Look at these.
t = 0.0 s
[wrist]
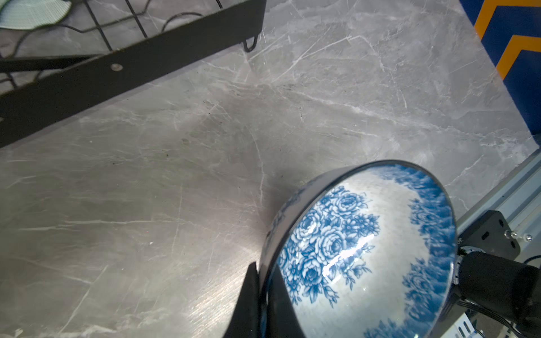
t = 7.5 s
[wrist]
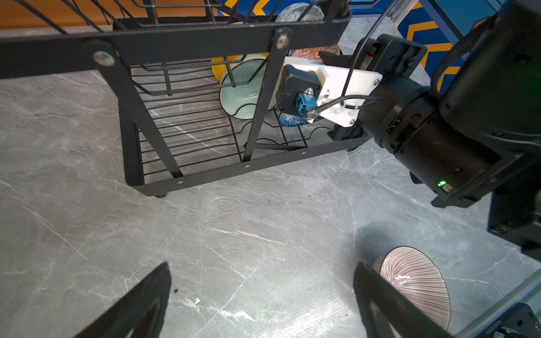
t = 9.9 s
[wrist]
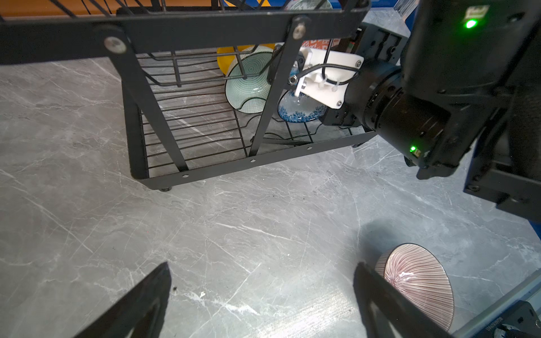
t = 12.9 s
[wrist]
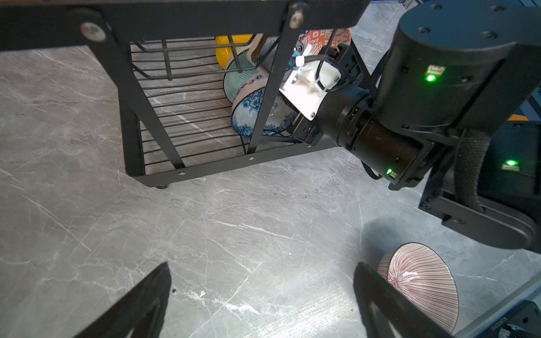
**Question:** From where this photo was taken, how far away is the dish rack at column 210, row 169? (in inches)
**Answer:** 10.7 inches

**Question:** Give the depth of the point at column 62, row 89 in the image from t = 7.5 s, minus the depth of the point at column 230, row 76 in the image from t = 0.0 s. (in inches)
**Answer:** 3.4 inches

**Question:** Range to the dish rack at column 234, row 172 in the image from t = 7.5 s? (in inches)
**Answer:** 11.6 inches

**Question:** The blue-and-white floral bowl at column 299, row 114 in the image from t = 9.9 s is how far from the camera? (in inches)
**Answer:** 13.6 inches

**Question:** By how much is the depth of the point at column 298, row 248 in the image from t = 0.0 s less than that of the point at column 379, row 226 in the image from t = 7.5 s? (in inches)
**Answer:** 8.9 inches

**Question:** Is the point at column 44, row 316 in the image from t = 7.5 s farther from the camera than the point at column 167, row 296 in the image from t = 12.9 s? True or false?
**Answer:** True

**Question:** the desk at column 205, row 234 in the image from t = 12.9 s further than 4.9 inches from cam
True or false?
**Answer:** True

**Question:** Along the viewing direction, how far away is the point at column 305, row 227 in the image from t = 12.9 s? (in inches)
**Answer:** 12.6 inches

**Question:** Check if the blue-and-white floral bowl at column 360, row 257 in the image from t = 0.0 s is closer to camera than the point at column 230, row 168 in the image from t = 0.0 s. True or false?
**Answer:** True

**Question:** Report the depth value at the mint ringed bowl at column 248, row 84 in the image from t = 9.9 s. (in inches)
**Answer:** 13.7 inches

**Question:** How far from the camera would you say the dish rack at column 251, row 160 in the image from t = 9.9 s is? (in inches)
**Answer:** 11.2 inches

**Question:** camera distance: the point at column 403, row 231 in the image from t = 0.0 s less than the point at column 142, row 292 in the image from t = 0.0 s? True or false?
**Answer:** True

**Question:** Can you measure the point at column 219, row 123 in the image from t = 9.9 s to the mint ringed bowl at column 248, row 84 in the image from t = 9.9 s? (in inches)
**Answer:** 3.4 inches

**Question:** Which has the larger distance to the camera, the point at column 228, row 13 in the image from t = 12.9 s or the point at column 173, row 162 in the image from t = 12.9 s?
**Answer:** The point at column 173, row 162 in the image from t = 12.9 s

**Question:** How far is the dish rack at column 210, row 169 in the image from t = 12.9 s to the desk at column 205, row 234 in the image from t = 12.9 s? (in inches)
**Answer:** 3.7 inches

